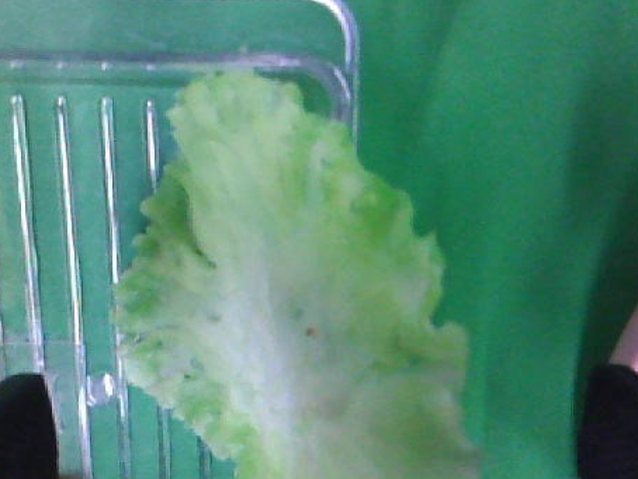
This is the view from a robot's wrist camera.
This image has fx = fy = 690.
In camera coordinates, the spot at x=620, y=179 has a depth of 7 in.
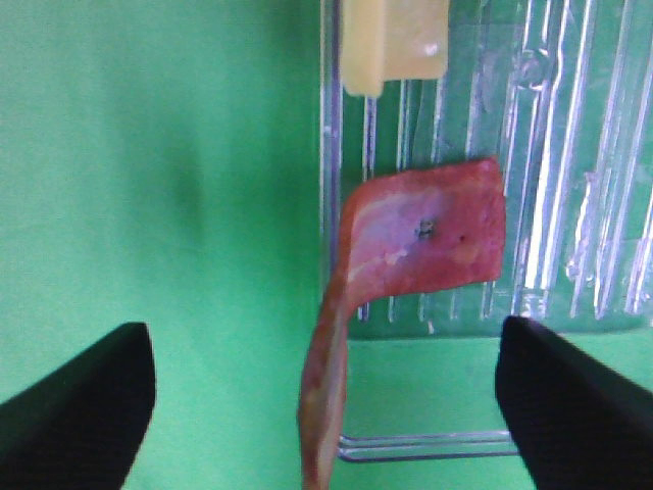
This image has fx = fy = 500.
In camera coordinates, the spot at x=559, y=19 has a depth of 6 in.
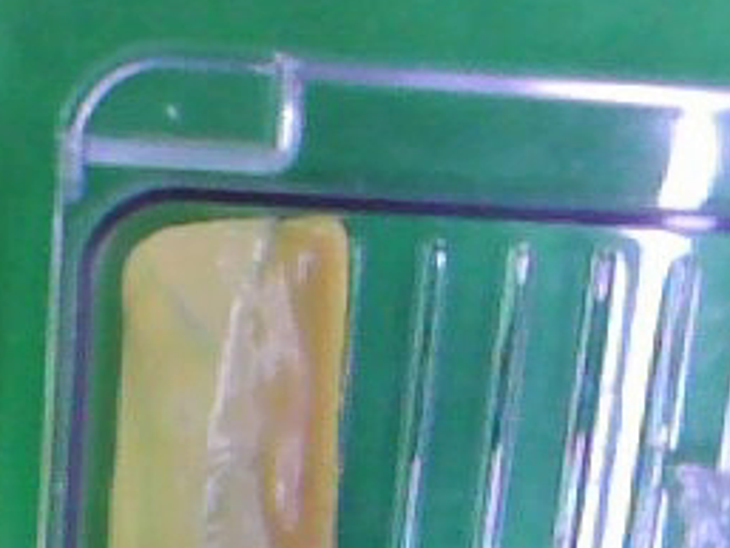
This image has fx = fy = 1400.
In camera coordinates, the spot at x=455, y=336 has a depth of 7 in.
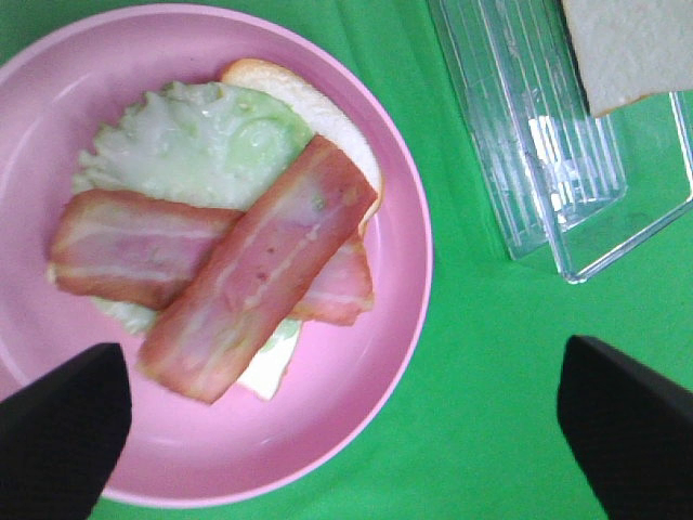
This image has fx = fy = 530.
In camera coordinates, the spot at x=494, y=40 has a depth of 11 in.
